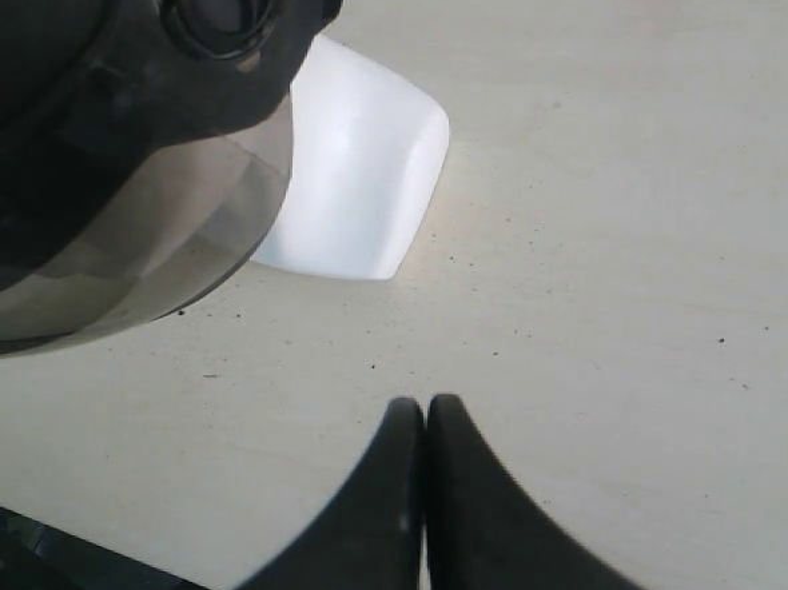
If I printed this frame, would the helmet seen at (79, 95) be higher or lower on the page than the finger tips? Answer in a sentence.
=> The helmet seen at (79, 95) is higher in the frame.
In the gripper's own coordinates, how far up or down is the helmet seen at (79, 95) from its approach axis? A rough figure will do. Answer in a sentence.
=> The gripper should go 6 cm up.
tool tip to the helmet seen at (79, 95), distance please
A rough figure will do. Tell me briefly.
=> Approximately 10 cm.
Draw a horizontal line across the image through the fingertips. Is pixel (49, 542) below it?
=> Yes.
